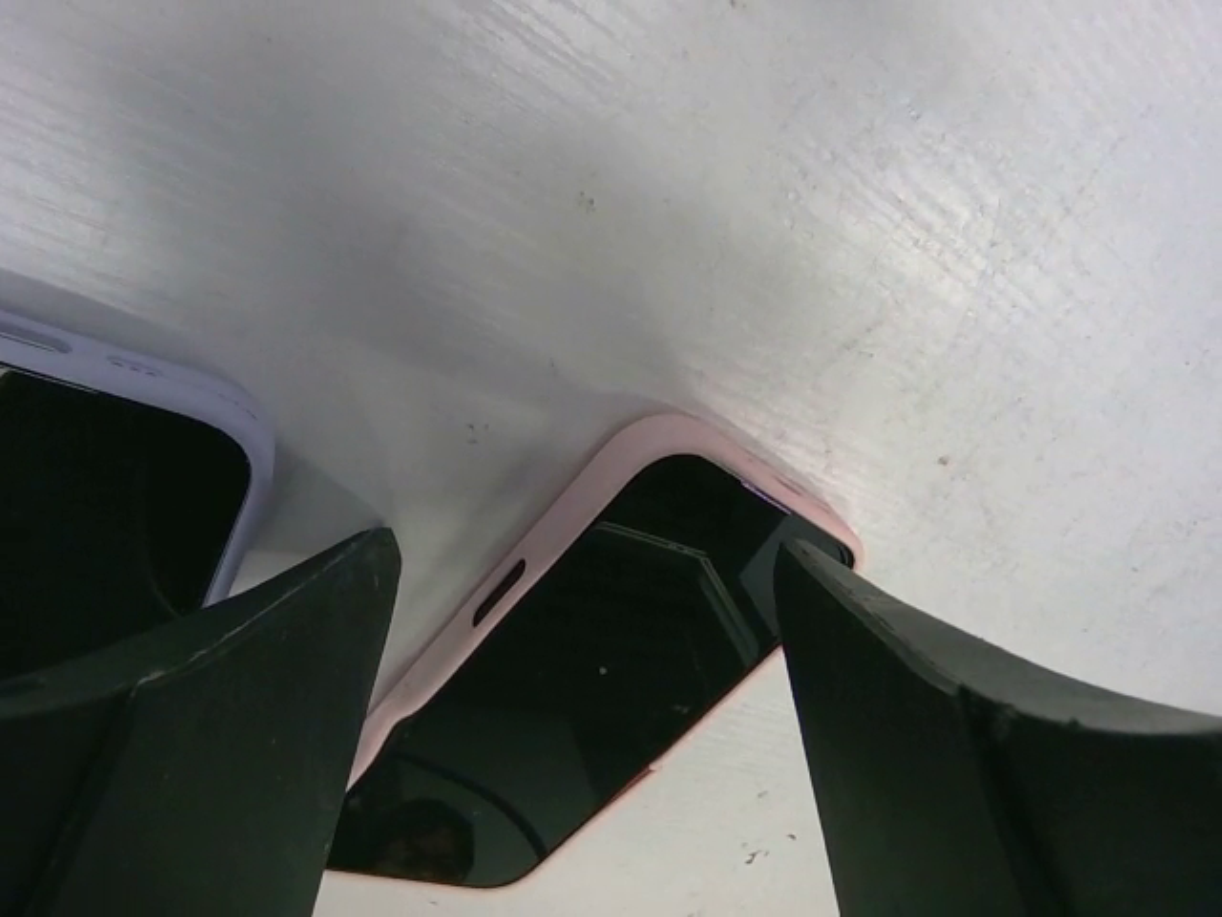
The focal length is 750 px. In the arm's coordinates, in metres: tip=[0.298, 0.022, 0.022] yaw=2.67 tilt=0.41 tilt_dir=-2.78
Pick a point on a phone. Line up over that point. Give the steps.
Phone: at (625, 616)
Going straight down, the gripper lands at: (578, 545)
Gap right in the image ≈ 0.010 m
Gap up in the image ≈ -0.023 m
Image right, in the arm's axes = (cos(yaw), sin(yaw)) = (cos(2.67), sin(2.67)) = (-0.891, 0.454)
Image up, in the arm's axes = (-sin(yaw), cos(yaw)) = (-0.454, -0.891)
Move = gap right × image right + gap up × image up = 0.010 × (-0.891, 0.454) + (-0.023) × (-0.454, -0.891) = (0.002, 0.025) m
Goal = tip + move = (0.298, 0.022) + (0.002, 0.025) = (0.300, 0.047) m
Distance to move = √(0.002² + 0.025²) = 0.025 m
Lined up to begin with (within 0.02 m)? 0.025 ≥ 0.02, so no
